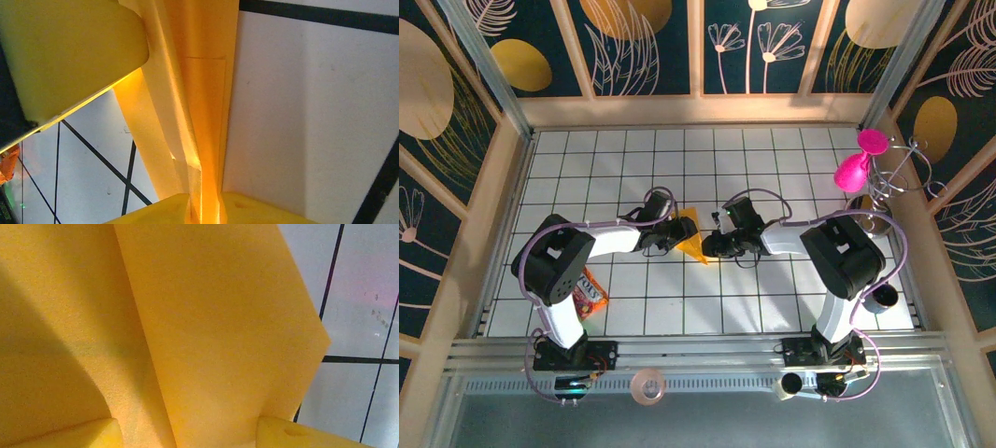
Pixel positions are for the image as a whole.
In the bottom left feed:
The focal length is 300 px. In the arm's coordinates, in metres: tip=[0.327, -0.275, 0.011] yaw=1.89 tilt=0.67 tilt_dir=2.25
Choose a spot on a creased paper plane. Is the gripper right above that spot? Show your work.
Creased paper plane: pixel (189, 327)
Where the gripper would land: (184, 430)
Error right in the image ≈ 0.000 m
Error up in the image ≈ 0.034 m
Image right, in the arm's axes = (cos(yaw), sin(yaw)) = (cos(1.89), sin(1.89)) = (-0.314, 0.949)
Image up, in the arm's axes = (-sin(yaw), cos(yaw)) = (-0.949, -0.314)
Move = error right × image right + error up × image up = 0.000 × (-0.314, 0.949) + 0.034 × (-0.949, -0.314) = (-0.032, -0.011) m
Target = tip + move = (0.327, -0.275) + (-0.032, -0.011) = (0.295, -0.286) m
Distance to move = √((-0.032)² + (-0.011)²) = 0.034 m
Lined up (within 0.02 m)? 0.034 ≥ 0.02, so no
